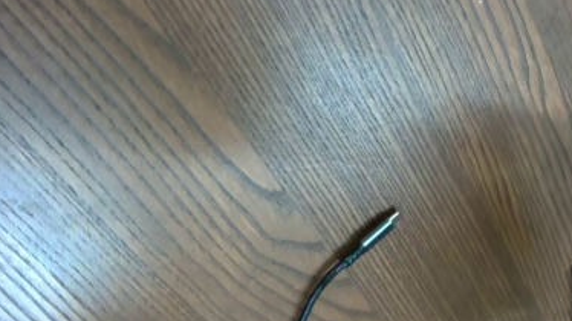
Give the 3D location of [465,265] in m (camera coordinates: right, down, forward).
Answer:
(0.112, 0.065, 0.295)

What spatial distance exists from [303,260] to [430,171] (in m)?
0.087

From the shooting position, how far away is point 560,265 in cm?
30.6

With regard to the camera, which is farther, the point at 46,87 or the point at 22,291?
the point at 22,291

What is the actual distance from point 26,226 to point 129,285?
56 millimetres

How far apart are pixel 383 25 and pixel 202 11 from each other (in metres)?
0.086

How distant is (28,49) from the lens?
0.228 metres

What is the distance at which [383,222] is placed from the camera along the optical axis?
0.908 feet

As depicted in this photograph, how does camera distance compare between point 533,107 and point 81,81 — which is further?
point 533,107

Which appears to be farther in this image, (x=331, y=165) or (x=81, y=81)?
(x=331, y=165)

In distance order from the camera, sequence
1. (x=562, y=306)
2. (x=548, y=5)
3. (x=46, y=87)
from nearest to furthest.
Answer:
1. (x=46, y=87)
2. (x=548, y=5)
3. (x=562, y=306)

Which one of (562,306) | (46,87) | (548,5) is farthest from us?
(562,306)

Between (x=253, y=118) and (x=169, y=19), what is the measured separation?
0.058m

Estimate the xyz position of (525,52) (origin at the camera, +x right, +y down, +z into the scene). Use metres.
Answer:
(0.130, -0.058, 0.261)

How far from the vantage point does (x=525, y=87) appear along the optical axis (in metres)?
0.266

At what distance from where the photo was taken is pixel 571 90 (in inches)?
10.68

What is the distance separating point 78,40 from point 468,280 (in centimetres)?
25.0

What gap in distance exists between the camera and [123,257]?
0.859ft

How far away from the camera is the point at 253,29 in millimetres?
238

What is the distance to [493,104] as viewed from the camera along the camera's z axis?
26.7cm

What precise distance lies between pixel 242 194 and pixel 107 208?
66 mm

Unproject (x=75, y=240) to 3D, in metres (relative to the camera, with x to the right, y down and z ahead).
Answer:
(-0.103, 0.040, 0.256)

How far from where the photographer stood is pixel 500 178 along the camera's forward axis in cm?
28.1
